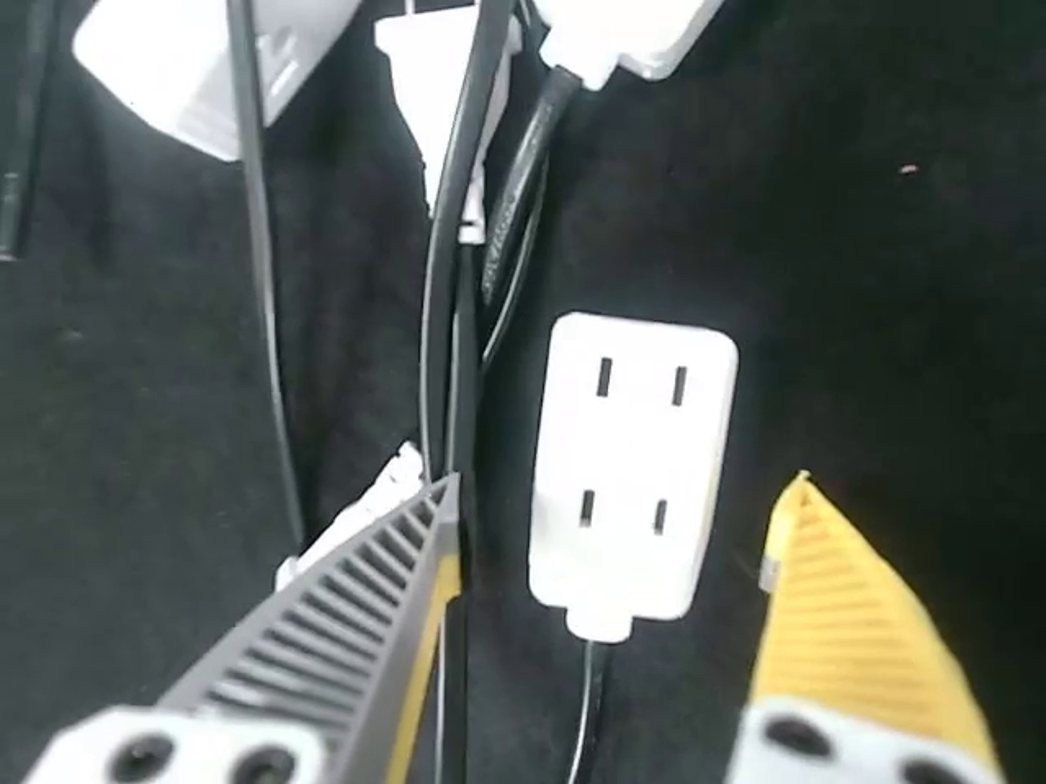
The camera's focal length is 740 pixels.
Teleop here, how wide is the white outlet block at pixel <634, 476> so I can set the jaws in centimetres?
Somewhere near 2.9 cm.

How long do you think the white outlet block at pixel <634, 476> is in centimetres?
It's 5.6 cm long.

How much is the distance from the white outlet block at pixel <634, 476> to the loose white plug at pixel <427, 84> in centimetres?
They're about 7.5 cm apart.

